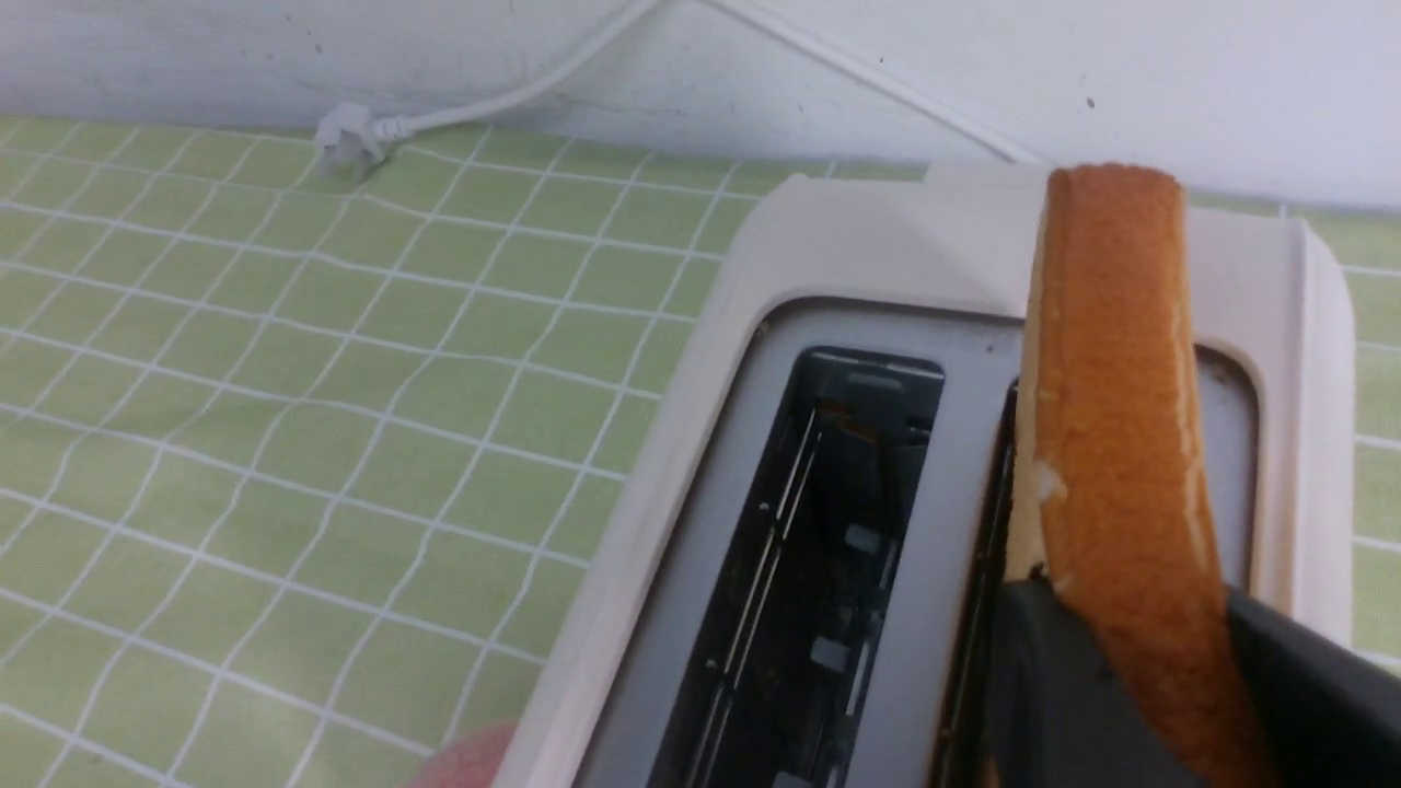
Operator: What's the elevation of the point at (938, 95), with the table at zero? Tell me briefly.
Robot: Measured up from the table, the point at (938, 95) is at 52 mm.
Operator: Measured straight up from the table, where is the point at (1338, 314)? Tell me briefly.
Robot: Measured up from the table, the point at (1338, 314) is at 168 mm.
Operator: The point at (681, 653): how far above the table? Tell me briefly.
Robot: Relative to the table, the height of the point at (681, 653) is 170 mm.
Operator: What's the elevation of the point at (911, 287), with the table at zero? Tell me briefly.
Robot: The point at (911, 287) is 174 mm above the table.
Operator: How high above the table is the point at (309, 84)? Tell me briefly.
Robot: Relative to the table, the height of the point at (309, 84) is 32 mm.
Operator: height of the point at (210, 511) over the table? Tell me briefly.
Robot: The point at (210, 511) is 0 mm above the table.
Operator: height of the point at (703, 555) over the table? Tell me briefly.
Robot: Measured up from the table, the point at (703, 555) is at 170 mm.
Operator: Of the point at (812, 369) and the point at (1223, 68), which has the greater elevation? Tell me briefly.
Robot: The one that's higher is the point at (812, 369).
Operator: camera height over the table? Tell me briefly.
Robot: The camera is 318 mm above the table.
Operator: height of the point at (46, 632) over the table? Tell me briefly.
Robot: Measured up from the table, the point at (46, 632) is at 0 mm.
